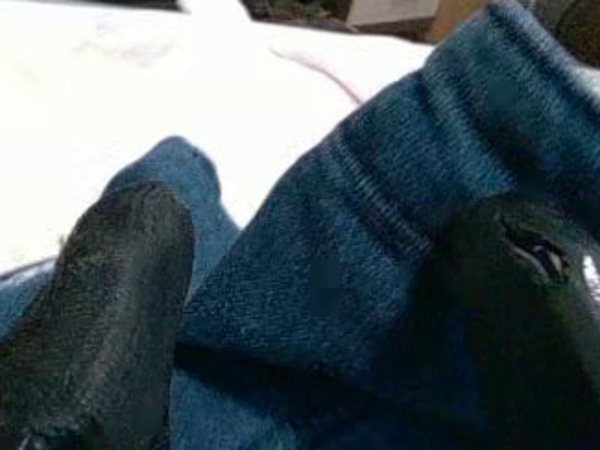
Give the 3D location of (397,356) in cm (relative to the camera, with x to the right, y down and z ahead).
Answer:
(1.4, 1.9, 11.0)

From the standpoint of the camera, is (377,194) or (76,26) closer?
(377,194)

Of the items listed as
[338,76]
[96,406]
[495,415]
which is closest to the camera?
[96,406]

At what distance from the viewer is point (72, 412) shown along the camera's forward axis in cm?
6.1

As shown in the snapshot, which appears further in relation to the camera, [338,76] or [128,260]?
[338,76]

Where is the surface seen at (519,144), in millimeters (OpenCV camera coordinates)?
(29, -11, 101)

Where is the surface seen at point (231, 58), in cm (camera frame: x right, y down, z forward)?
(-4.9, -11.9, 52.5)

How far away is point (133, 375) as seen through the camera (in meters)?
0.070

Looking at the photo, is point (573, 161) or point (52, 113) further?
point (52, 113)

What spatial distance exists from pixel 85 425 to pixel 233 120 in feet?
1.342

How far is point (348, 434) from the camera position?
0.120 m

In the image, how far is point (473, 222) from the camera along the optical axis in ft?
0.308

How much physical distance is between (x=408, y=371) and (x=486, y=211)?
30 millimetres

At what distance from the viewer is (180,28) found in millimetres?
553

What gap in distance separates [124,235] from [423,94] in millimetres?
48

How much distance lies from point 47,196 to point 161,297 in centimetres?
27.3

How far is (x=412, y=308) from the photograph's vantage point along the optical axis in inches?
4.23

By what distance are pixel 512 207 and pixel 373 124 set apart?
2.6 centimetres

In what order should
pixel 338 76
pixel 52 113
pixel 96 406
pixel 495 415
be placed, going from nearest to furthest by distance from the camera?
pixel 96 406 → pixel 495 415 → pixel 52 113 → pixel 338 76

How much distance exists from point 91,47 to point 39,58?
6.6 centimetres

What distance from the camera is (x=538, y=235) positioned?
0.084 metres

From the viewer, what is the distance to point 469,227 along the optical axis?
3.73 inches

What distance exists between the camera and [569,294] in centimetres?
7.6
